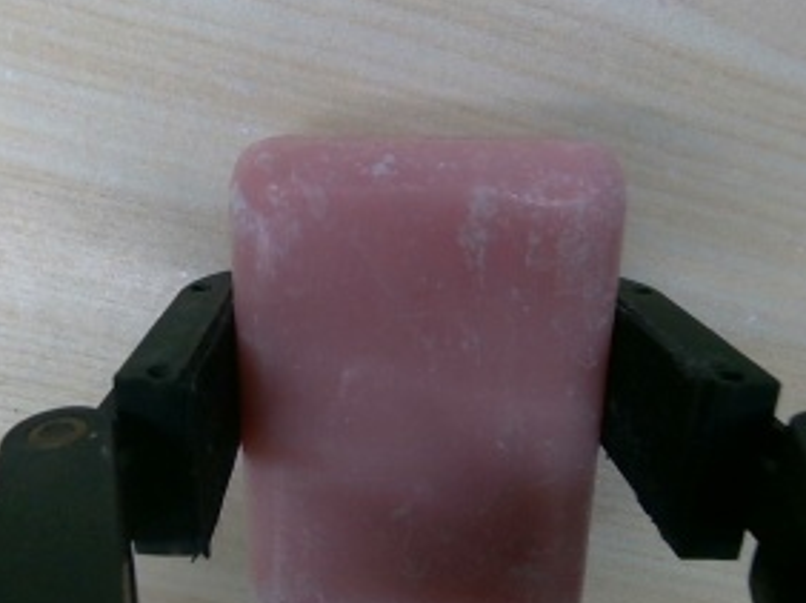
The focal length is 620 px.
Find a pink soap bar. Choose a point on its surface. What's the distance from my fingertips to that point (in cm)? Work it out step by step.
Where the fingertips would meet: at (408, 313), depth ~ 11.2 cm
Pink soap bar: at (430, 250), depth ~ 7.5 cm
Forward = object depth - fingertip depth = 7.5 - 11.2 = -3.7 cm
Right of the fingertips ~ 0.0 cm
Down from the fingertips ~ -1.0 cm
Total distance = sqrt(forward**2 + right**2 + down**2) = sqrt((-3.7)**2 + 0.0**2 + (-1.0)**2) = 3.8 cm
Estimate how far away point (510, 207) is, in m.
0.073
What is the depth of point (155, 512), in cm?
7.3
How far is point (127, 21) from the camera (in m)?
0.101
